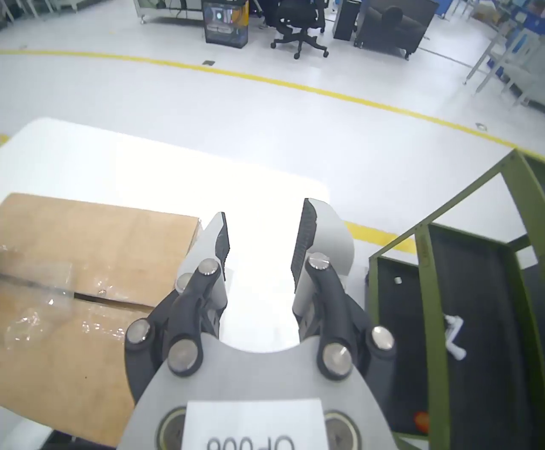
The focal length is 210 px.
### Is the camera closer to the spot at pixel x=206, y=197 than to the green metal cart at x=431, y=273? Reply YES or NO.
YES

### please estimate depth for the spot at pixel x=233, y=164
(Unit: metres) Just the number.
0.551

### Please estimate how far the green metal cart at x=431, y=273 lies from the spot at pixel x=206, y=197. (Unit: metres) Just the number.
0.684

